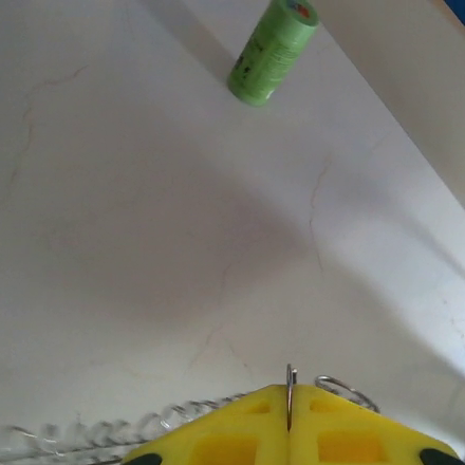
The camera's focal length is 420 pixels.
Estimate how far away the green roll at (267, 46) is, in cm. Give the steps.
True size: about 5.1 cm
Edge pixels: (249, 36), (294, 62)
Size in pixels = sqrt((294 - 249)^2 + (62 - 36)^2) = 52 px
Distance = focal length * true size / size in pixels = 420 * 5.1 / 52 = 41.2 cm
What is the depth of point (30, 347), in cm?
24.5
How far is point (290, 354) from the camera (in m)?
0.336
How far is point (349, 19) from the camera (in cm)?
70.1
